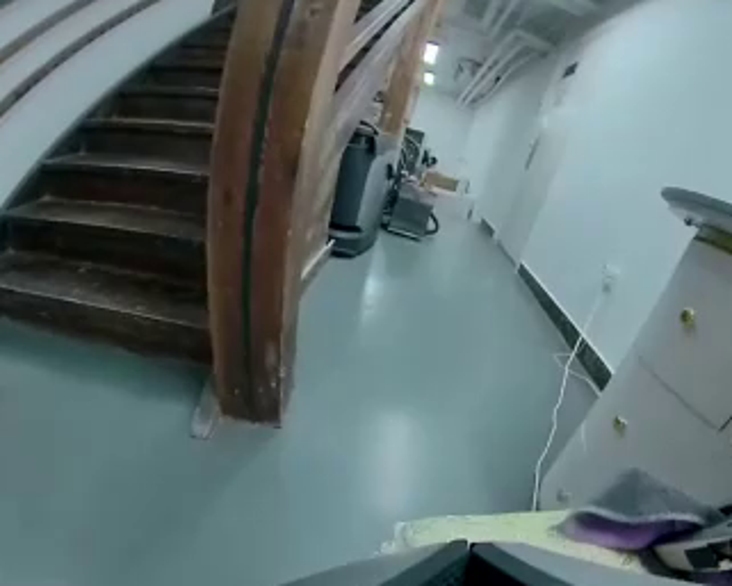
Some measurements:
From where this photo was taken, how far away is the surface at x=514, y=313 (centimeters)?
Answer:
181.9
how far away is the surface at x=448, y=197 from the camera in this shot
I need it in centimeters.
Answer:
512.3
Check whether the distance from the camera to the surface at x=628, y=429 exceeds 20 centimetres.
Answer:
Yes
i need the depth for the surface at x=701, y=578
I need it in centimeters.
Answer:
11.9
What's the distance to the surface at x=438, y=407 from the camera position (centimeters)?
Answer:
99.2
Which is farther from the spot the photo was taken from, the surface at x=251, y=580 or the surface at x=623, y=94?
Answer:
surface at x=623, y=94
